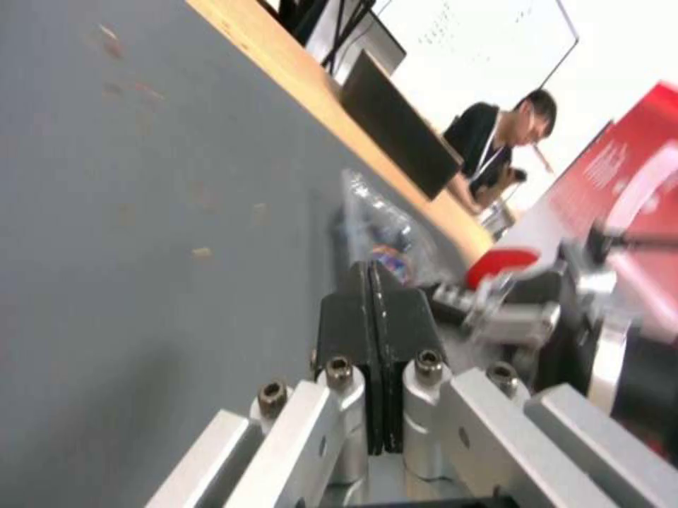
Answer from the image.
Q1. Any idea how far the surface at (x=205, y=215) is from the surface at (x=265, y=173)?
A) 7.2 centimeters
B) 15.2 centimeters
A1. A

Q2. The surface at (x=111, y=386) — depth?
A) 17.9 centimeters
B) 11.7 centimeters
A2. B

Q3. Which is nearer to the camera, would you say: the surface at (x=265, y=173) or the surface at (x=205, y=215)?
A) the surface at (x=265, y=173)
B) the surface at (x=205, y=215)
A3. B

Q4. Hey, which is nearer the camera, the surface at (x=331, y=154) or the surface at (x=109, y=250)?
A) the surface at (x=109, y=250)
B) the surface at (x=331, y=154)
A4. A

